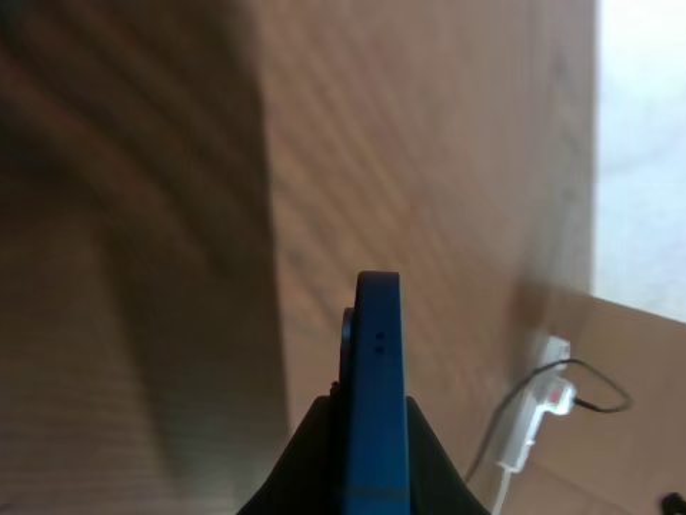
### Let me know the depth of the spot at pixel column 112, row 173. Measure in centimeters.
10.5

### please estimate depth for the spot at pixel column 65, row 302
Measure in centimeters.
10.5

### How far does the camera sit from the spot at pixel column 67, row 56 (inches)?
3.6

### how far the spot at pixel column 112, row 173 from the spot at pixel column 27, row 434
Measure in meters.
0.061

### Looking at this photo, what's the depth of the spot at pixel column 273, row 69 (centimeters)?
13.2

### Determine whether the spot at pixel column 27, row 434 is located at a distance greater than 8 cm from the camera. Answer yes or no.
yes

